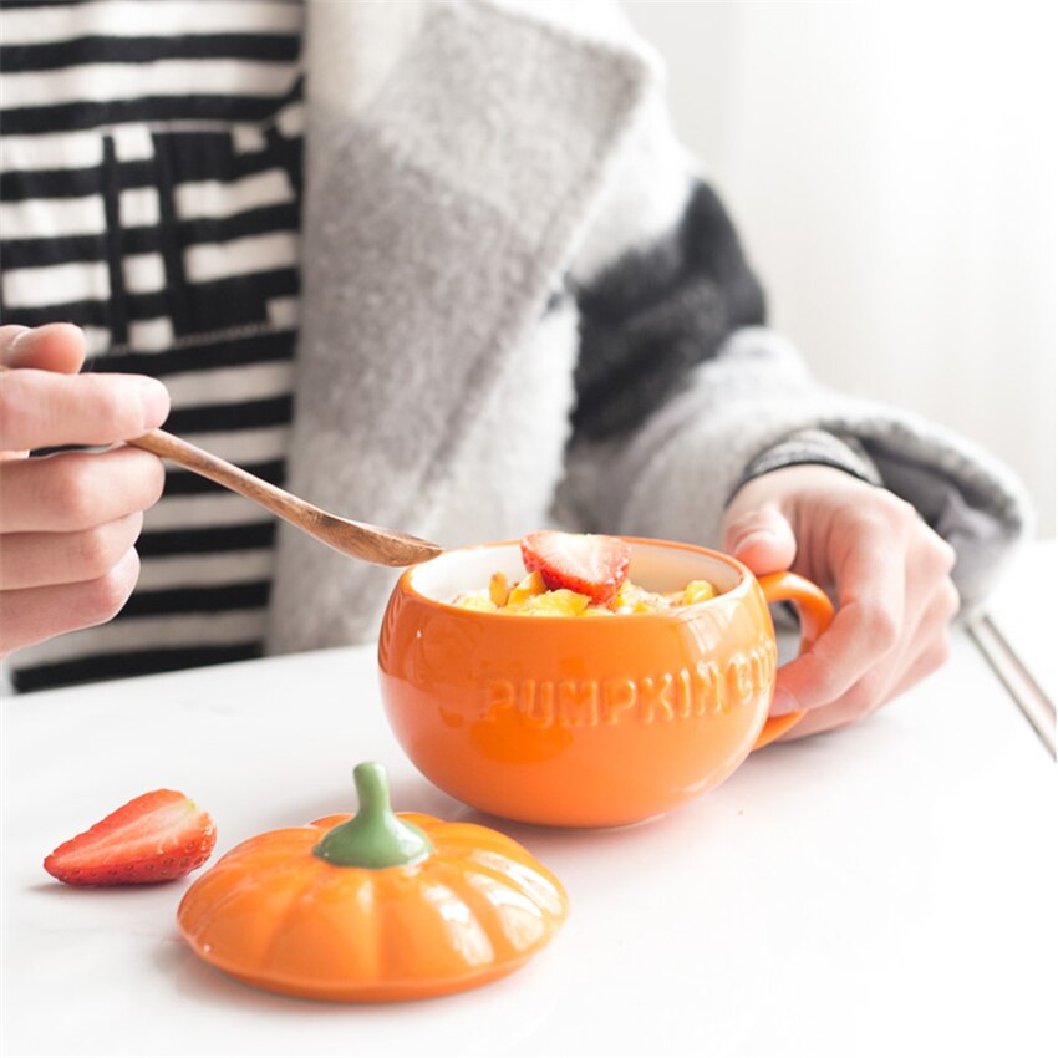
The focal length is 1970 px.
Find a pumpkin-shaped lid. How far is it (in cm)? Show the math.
Pixel: (371, 905)
Opposite edges: (177, 912), (565, 898)
Span in pixels = √((565 − 177)² + (912 − 898)²) = 388 px
True span ≈ 10.6 cm
Distance from the camera = focal length × true span / span in pixels = 1970 × 10.6 / 388 = 53.8 cm
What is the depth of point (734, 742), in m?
0.614
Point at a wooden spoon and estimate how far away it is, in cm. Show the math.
Pixel: (293, 507)
Opposite edges: (136, 437), (420, 561)
Span in pixels = √((420 − 136)² + (561 − 437)²) = 310 px
True span ≈ 9.9 cm
Distance from the camera = focal length × true span / span in pixels = 1970 × 9.9 / 310 = 62.9 cm
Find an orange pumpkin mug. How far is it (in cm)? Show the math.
Pixel: (588, 687)
Opposite edges: (386, 702), (808, 646)
Span in pixels = √((808 − 386)² + (702 − 646)²) = 426 px
True span ≈ 13.0 cm
Distance from the camera = focal length × true span / span in pixels = 1970 × 13.0 / 426 = 60.1 cm
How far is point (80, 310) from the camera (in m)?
0.923
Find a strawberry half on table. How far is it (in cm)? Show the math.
Pixel: (138, 843)
Opposite edges: (45, 869), (212, 822)
Span in pixels = √((212 − 45)² + (869 − 822)²) = 173 px
True span ≈ 5.3 cm
Distance from the camera = focal length × true span / span in pixels = 1970 × 5.3 / 173 = 60.4 cm
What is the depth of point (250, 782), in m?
0.675
